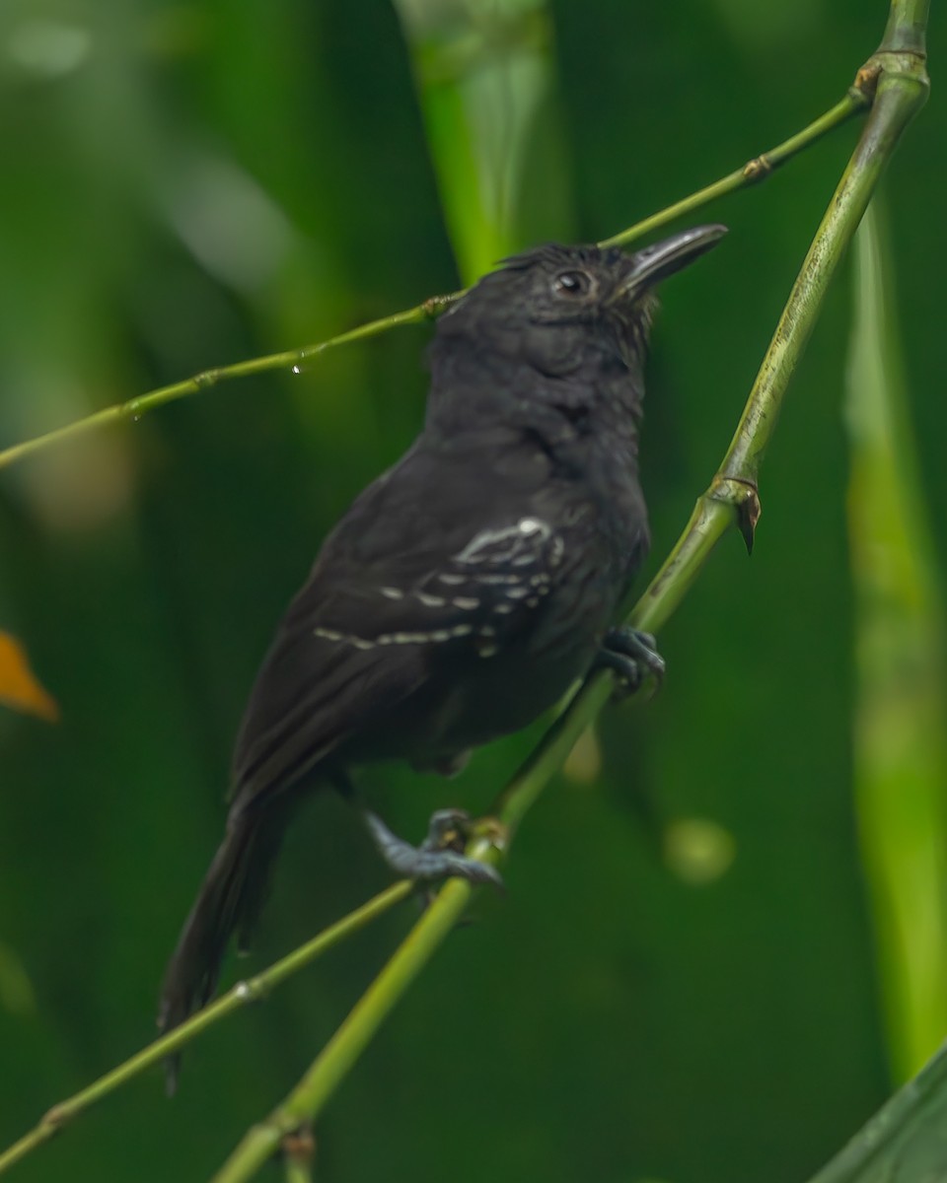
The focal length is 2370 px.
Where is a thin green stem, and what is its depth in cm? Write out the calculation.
Location: (652, 609)
Opposite edges: (238, 1181), (917, 71)
Apparent size = √((917 − 238)² + (1181 − 71)²) = 1301 px
Physical size ≈ 18.0 cm
Depth = focal length × physical size / apparent size = 2370 × 18.0 / 1301 = 32.8 cm
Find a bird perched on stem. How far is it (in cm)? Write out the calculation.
Location: (455, 575)
Opposite edges: (171, 1078), (703, 226)
Apparent size = √((703 − 171)² + (1078 − 226)²) = 1004 px
Physical size ≈ 14.8 cm
Depth = focal length × physical size / apparent size = 2370 × 14.8 / 1004 = 34.9 cm
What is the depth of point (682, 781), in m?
0.375
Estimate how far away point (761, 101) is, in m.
0.380
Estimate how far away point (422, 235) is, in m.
0.384
